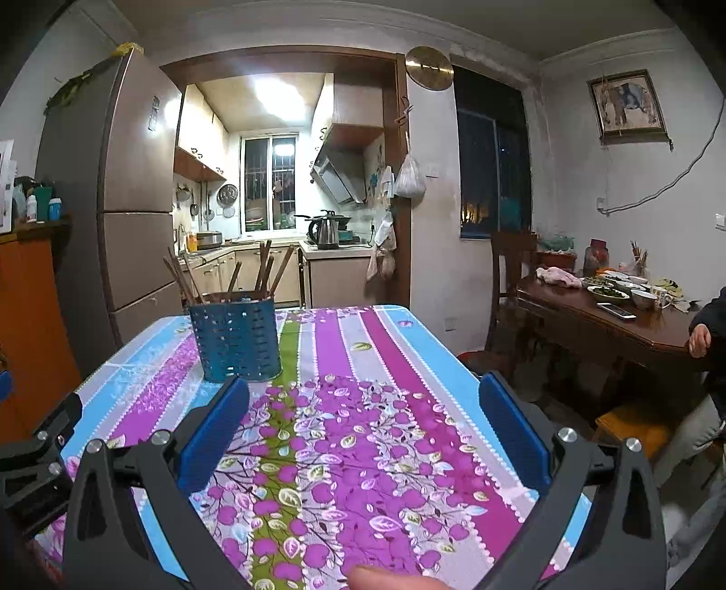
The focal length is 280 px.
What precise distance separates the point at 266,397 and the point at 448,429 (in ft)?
0.898

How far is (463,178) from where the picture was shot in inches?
65.84

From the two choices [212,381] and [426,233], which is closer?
[212,381]

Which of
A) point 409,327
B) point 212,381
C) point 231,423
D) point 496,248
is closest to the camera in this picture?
point 231,423

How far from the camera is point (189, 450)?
0.200 ft

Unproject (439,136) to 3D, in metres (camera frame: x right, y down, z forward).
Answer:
(0.476, -1.035, 1.501)

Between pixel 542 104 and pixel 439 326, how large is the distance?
218.1cm

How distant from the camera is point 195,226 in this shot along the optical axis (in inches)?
112.05

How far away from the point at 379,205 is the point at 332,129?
68.8cm

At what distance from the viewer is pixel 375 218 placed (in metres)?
2.157

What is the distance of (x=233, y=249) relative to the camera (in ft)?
9.474

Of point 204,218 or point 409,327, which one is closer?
point 409,327

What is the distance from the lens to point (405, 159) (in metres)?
1.467

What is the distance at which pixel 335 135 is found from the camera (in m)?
1.859

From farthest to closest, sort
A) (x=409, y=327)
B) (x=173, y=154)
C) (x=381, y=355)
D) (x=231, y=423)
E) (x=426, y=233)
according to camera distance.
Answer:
(x=426, y=233), (x=173, y=154), (x=409, y=327), (x=381, y=355), (x=231, y=423)

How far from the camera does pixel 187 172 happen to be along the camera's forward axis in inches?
90.26

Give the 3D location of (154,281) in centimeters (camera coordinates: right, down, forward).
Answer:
(-93.8, -8.5, 98.5)

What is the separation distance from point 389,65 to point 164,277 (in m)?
1.857

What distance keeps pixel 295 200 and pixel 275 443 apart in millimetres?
3710

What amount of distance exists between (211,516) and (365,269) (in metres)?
1.772

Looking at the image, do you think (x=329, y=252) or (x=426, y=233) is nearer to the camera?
(x=426, y=233)

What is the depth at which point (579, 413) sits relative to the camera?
1.038 m

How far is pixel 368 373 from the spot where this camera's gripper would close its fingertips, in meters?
0.356

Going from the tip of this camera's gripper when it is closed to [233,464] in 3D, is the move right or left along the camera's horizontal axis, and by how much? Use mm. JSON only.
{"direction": "left", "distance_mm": 155}

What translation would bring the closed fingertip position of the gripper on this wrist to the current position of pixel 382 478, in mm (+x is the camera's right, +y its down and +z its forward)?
(18, 156, 127)

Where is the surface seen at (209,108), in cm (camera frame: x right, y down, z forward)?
(-157.6, -194.3, 199.3)

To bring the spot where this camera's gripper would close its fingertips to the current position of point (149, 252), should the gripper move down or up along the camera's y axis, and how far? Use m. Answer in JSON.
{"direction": "up", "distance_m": 0.244}
